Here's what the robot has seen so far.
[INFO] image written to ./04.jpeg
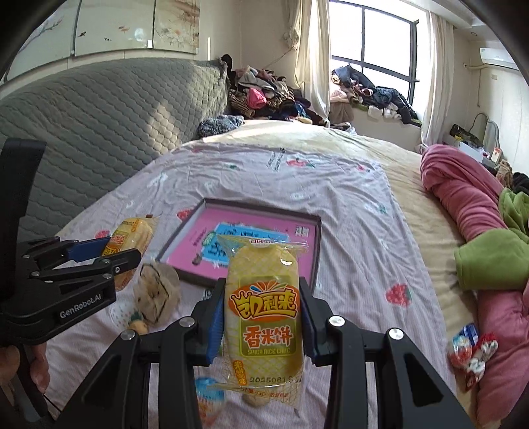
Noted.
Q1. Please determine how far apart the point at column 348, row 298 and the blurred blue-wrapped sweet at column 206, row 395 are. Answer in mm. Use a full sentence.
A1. Taking depth into account, the point at column 348, row 298 and the blurred blue-wrapped sweet at column 206, row 395 are 276 millimeters apart.

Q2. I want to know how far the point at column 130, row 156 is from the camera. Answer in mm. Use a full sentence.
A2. The depth of the point at column 130, row 156 is 731 millimeters.

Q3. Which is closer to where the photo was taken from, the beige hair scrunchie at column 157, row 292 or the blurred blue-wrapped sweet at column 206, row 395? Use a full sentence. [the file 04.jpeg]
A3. Of the beige hair scrunchie at column 157, row 292 and the blurred blue-wrapped sweet at column 206, row 395, the shallower in depth is the blurred blue-wrapped sweet.

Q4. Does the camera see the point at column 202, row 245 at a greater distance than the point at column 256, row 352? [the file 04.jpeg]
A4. Yes

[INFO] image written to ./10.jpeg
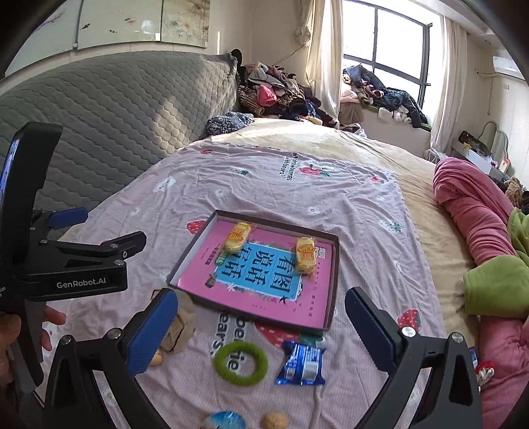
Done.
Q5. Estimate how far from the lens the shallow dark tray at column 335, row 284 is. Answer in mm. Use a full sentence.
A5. The estimated depth of the shallow dark tray at column 335, row 284 from the camera is 358 millimeters.

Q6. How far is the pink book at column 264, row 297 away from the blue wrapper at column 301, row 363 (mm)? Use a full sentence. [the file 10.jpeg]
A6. Going straight from the pink book at column 264, row 297 to the blue wrapper at column 301, row 363 covers 143 millimeters.

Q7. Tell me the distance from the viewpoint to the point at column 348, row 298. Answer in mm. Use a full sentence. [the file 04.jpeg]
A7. Looking through the camera, the point at column 348, row 298 is about 326 millimeters away.

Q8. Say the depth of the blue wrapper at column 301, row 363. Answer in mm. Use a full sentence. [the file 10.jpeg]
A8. The camera is separated from the blue wrapper at column 301, row 363 by 248 millimeters.

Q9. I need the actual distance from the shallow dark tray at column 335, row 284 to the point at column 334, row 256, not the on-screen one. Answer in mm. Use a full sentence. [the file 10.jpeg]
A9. The shallow dark tray at column 335, row 284 and the point at column 334, row 256 are 78 millimeters apart.

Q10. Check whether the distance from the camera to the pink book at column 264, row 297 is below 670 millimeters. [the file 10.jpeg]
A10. Yes

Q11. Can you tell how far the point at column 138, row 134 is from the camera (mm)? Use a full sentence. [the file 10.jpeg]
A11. The point at column 138, row 134 has a depth from the camera of 691 millimeters.

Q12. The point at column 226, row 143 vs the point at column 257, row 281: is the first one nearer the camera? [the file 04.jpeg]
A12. No

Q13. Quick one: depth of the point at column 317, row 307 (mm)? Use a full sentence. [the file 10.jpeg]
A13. From the lens, the point at column 317, row 307 is about 341 millimeters away.

